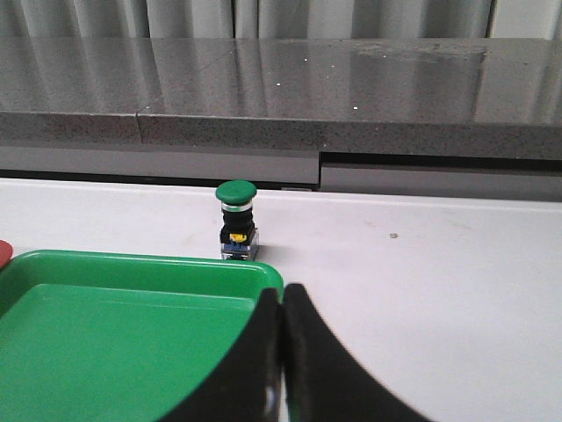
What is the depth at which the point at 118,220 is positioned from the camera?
1.651ft

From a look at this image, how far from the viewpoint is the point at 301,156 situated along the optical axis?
0.54m

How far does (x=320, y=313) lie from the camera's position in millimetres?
363

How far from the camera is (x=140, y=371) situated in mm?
313

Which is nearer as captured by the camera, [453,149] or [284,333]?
[284,333]

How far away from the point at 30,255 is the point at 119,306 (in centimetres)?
10.2

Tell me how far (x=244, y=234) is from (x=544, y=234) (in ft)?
1.05

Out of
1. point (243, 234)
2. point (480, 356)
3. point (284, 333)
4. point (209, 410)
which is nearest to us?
point (209, 410)

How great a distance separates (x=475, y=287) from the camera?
15.26 inches

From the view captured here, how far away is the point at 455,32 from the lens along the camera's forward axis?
40.54 inches

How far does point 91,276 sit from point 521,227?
1.445 feet

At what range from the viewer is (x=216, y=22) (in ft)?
3.38

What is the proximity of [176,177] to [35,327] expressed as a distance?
0.891 ft

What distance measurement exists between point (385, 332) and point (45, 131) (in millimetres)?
477

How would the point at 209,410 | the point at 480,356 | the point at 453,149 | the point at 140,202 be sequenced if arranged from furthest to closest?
the point at 140,202, the point at 453,149, the point at 480,356, the point at 209,410

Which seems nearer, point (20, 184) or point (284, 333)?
point (284, 333)

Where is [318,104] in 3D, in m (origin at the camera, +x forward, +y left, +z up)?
(0.558, -0.052, 0.125)

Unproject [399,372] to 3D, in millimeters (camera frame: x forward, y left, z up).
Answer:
(310, -86, -122)

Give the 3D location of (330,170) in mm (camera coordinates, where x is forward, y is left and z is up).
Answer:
(543, -66, 39)

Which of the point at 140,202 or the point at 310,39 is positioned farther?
the point at 310,39

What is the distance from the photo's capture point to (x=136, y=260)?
0.39 metres

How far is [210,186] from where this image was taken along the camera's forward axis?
0.58 m

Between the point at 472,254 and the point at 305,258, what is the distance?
166mm
